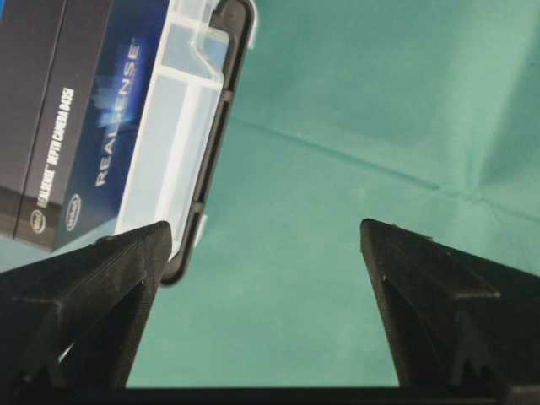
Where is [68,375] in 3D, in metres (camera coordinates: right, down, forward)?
(-0.042, 0.035, 0.116)

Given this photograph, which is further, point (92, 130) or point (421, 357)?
point (92, 130)

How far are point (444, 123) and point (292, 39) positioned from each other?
114 millimetres

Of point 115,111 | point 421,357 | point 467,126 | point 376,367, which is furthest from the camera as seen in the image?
point 376,367

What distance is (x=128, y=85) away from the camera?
30.8 cm

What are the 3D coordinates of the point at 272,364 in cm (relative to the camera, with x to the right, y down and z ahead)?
(0.5, 11.5, 40.9)

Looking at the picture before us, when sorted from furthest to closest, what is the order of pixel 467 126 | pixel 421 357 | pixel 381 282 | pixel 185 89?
pixel 467 126 → pixel 185 89 → pixel 381 282 → pixel 421 357

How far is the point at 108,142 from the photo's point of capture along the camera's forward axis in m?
0.31

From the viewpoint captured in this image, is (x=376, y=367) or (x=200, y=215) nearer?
(x=200, y=215)

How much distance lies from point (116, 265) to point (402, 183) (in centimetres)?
28.0

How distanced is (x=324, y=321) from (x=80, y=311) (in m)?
0.31

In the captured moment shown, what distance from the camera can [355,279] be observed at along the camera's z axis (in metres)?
0.39

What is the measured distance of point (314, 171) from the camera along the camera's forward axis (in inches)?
14.82

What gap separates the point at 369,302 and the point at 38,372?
32.1 cm

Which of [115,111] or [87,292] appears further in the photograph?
[115,111]

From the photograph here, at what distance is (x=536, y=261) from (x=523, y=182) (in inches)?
2.15

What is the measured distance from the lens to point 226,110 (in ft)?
0.92

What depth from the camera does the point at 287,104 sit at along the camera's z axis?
370 millimetres

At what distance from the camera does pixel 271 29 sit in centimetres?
36.2

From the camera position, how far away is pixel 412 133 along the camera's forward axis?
363 millimetres

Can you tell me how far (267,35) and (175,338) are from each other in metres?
0.23

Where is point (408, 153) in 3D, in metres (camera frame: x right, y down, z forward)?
(0.095, -0.038, 0.366)

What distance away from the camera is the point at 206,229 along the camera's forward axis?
0.39m
